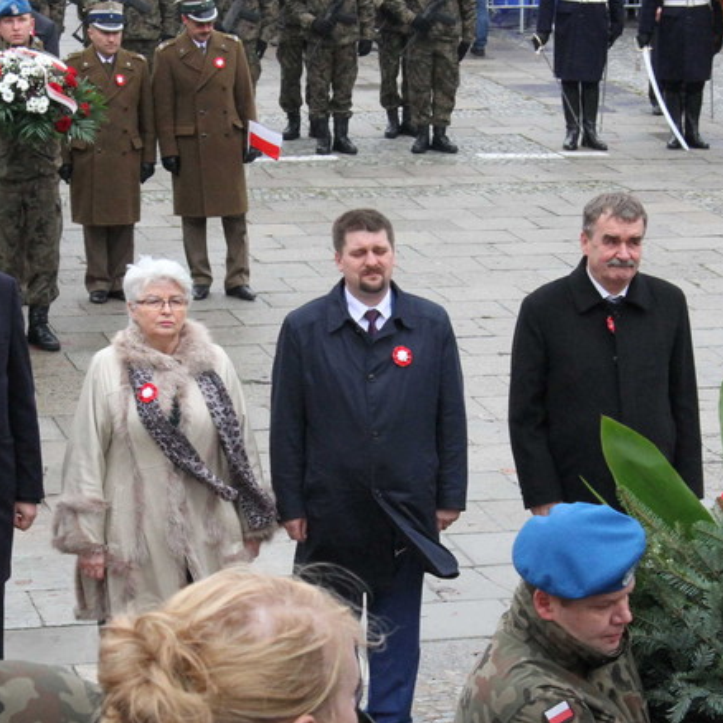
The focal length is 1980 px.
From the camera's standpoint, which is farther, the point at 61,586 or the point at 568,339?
the point at 61,586

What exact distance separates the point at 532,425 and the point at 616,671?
7.42ft

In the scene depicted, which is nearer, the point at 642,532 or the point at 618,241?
the point at 642,532

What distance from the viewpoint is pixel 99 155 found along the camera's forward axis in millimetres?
10786

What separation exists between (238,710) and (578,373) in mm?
3617

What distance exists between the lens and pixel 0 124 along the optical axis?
9738mm

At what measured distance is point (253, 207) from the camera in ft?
44.2

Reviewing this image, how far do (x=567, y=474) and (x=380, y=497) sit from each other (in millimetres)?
581

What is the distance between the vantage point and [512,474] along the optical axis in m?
8.33

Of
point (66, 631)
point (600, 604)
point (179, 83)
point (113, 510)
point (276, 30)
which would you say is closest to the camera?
point (600, 604)

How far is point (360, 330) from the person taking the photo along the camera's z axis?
18.6ft

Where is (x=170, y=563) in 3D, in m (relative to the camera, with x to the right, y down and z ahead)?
(-0.53, 0.56, 5.56)

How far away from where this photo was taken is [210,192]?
11.0 metres

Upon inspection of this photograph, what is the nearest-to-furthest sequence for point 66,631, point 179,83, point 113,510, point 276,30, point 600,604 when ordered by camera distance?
point 600,604
point 113,510
point 66,631
point 179,83
point 276,30

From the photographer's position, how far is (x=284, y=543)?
7.59m

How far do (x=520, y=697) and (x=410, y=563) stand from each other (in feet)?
7.49

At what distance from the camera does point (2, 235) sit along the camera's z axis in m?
10.0

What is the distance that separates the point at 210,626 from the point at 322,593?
0.16 metres

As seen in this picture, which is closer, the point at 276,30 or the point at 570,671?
the point at 570,671

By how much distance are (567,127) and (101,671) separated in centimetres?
1393

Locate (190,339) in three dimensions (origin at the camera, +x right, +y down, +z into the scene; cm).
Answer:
(-49, -6, 573)

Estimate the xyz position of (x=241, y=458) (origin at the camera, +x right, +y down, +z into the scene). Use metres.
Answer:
(-0.34, 0.27, 5.59)

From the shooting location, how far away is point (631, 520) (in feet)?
11.4
